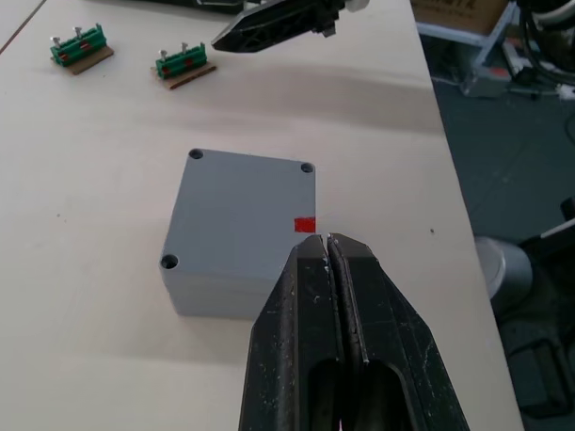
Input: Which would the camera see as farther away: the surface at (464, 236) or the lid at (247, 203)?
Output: Probably the surface at (464, 236).
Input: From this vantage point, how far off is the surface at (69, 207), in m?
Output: Somewhere near 0.237 m.
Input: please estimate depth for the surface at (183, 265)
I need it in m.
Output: It's roughly 0.163 m from the lens.
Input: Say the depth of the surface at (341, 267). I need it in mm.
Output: Somewhere near 75 mm.
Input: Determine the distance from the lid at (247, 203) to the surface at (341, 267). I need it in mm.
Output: Just about 116 mm.
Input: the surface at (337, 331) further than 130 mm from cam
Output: No.
